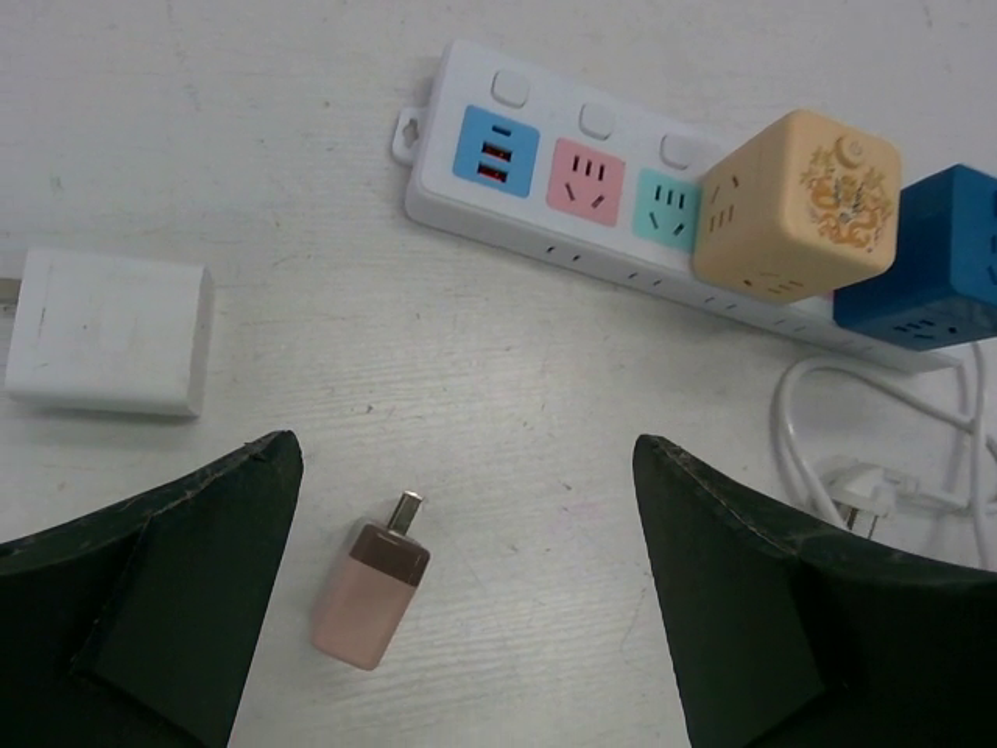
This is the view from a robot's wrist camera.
[INFO] farther from lens, the white charger block or the blue cube adapter located at 919,257: the blue cube adapter
[INFO] the small pink plug long side: 0.06 m
[INFO] Euclidean the orange cube adapter located at 798,204–the blue cube adapter located at 919,257: 0.08 m
[INFO] the white power strip observed depth: 0.26 m
